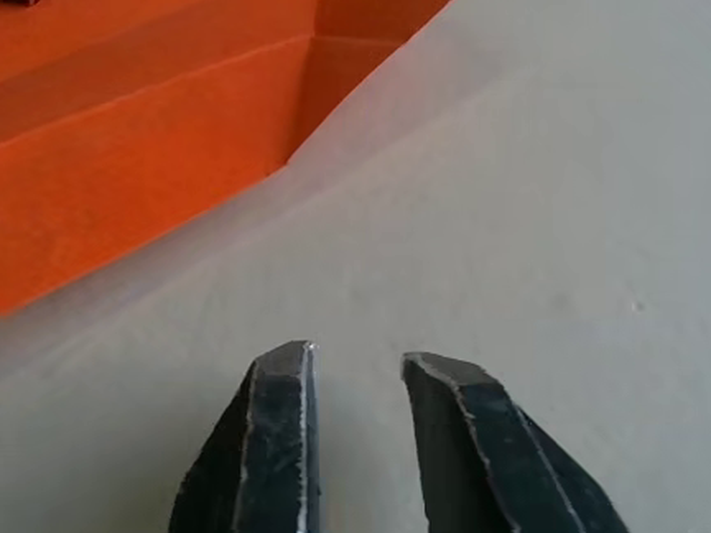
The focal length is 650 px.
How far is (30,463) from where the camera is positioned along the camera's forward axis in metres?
0.107

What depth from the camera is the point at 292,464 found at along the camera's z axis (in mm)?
64

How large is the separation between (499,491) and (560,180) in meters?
0.110

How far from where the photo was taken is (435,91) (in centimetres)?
17.1

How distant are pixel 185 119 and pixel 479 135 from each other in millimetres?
72

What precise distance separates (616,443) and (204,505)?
0.290ft

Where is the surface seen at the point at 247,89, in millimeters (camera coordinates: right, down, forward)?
(-26, -42, 154)

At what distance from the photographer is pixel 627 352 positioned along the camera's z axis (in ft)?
0.440

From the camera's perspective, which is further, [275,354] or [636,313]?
[636,313]

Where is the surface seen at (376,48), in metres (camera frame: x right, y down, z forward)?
(0.005, -0.056, 0.168)

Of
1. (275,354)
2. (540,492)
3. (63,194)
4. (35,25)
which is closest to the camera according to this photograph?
(540,492)

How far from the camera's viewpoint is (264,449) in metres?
0.067

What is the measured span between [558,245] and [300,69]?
77 millimetres

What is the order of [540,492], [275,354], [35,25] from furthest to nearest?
[35,25] > [275,354] > [540,492]

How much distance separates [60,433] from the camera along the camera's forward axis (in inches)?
4.36

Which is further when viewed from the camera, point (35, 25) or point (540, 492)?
point (35, 25)

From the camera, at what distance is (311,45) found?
170 mm

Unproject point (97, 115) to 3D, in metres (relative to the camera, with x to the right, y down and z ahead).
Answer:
(-0.056, -0.032, 0.137)

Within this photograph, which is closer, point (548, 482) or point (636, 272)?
point (548, 482)

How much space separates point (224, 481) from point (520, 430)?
33mm

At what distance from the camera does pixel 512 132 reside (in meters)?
0.166

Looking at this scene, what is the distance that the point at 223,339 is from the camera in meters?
0.126
